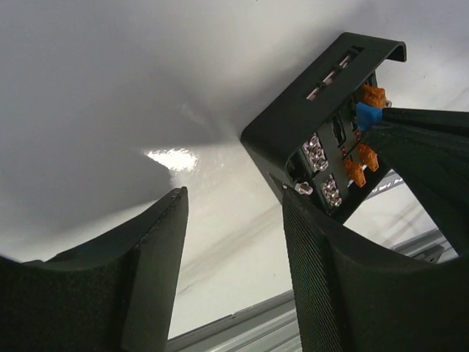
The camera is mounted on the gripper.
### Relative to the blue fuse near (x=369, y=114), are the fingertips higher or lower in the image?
Lower.

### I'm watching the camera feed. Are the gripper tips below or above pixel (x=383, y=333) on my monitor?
Above.

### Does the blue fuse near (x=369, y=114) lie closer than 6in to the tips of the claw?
Yes.

